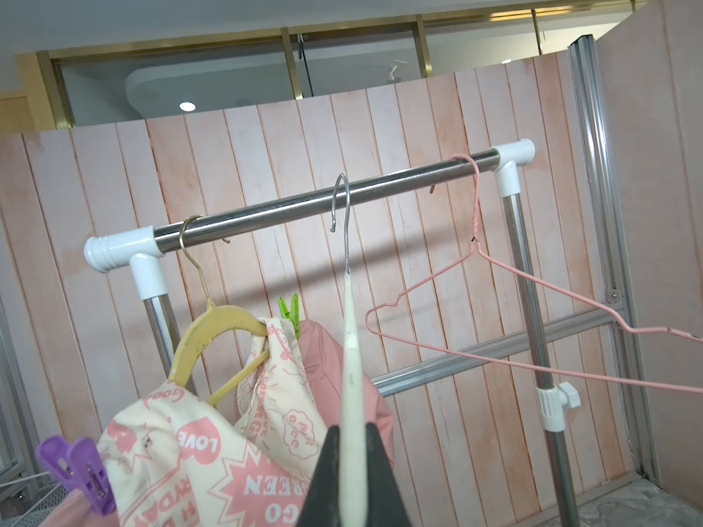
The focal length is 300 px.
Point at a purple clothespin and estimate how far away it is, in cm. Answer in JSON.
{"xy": [75, 465], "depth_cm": 14.6}
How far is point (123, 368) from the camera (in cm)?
53.5
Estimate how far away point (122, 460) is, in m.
0.167
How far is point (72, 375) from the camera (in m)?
0.519
